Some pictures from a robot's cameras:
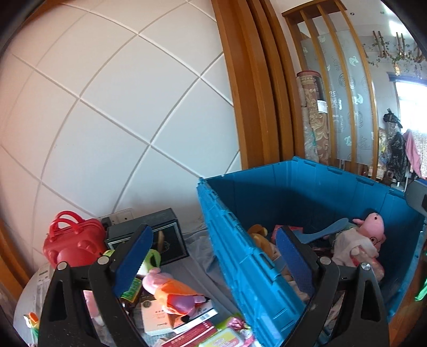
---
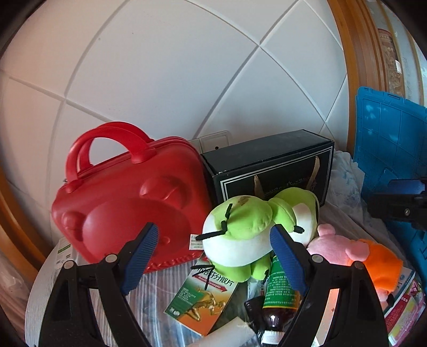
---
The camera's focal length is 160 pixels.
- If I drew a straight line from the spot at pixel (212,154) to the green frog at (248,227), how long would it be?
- 18.4 centimeters
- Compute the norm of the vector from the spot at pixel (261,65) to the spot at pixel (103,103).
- 46.8 centimeters
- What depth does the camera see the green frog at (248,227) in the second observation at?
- 17.8 centimeters
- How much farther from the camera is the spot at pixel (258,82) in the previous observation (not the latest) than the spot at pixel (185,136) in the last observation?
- 25.9 centimeters
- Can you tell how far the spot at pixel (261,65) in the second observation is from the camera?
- 39.1 centimeters
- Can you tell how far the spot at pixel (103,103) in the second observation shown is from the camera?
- 33.2 centimeters
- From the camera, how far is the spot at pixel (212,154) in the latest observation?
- 32.3 centimeters
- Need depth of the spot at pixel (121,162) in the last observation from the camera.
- 21.9 centimeters
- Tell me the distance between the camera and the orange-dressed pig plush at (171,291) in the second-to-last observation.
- 31.5 centimeters
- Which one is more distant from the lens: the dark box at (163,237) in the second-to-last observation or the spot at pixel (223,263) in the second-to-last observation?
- the dark box at (163,237) in the second-to-last observation
